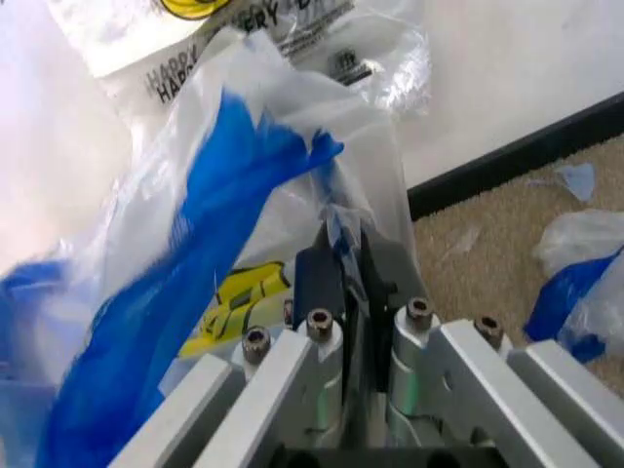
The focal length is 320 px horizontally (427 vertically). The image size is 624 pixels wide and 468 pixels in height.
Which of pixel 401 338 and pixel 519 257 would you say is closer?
pixel 401 338

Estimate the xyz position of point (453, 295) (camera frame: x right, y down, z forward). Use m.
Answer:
(0.199, 0.062, 0.435)

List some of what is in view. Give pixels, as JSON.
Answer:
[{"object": "garbage bag", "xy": [195, 283]}]

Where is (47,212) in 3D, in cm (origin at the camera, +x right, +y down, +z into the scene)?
(-42.5, -2.9, 50.8)

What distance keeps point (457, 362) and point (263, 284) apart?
9.7 centimetres

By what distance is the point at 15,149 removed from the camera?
1.453 ft

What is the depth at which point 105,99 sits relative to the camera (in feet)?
1.32

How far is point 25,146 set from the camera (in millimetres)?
440

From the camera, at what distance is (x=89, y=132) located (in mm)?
427

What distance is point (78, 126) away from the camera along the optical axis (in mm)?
422

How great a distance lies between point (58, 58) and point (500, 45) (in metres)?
0.52

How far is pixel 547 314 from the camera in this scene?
34.3 cm

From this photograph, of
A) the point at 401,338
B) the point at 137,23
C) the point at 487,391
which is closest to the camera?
the point at 487,391

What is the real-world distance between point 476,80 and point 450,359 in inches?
15.71

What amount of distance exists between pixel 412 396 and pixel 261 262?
8.9 cm

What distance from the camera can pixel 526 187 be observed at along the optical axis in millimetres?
460

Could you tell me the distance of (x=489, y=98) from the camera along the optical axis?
0.41 metres

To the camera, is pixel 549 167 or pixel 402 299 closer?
pixel 402 299
